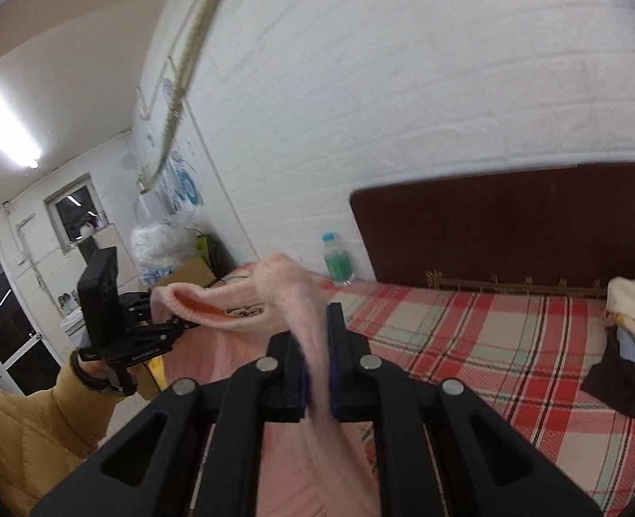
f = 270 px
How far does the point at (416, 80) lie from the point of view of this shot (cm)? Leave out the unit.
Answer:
36.3
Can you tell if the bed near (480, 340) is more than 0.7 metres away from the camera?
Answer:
No
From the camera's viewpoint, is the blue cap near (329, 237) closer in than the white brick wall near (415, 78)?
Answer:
No
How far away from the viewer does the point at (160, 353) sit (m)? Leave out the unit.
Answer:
0.220
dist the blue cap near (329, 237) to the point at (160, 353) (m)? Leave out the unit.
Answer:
0.564
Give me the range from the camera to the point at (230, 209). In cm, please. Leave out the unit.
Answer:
109.3
